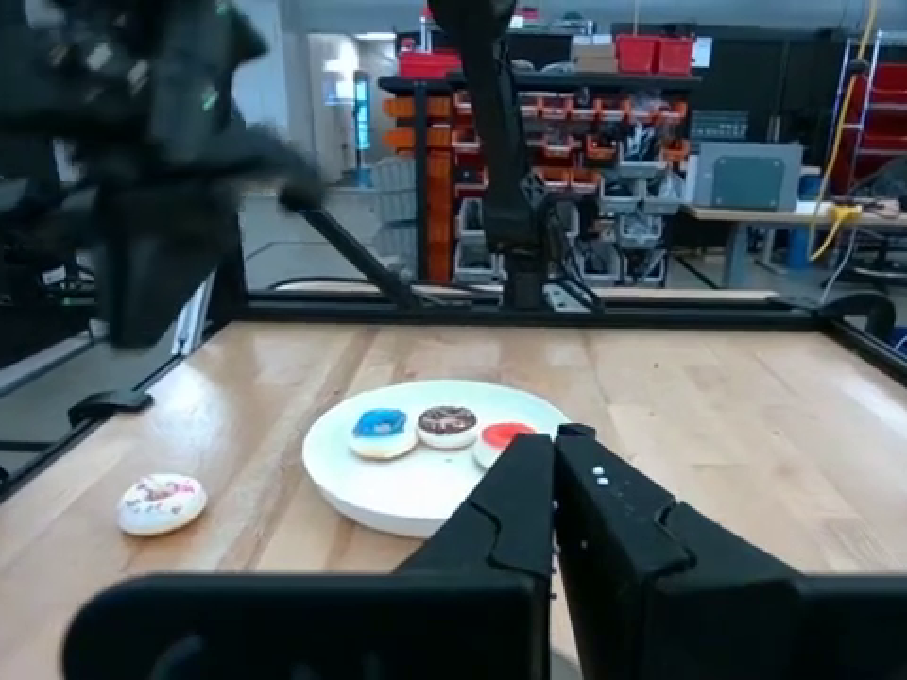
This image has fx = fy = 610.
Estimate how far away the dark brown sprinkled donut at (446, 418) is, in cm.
47.6
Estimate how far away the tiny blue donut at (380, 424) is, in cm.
46.1
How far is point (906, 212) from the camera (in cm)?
214.1
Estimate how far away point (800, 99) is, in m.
3.425
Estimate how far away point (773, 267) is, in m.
3.476
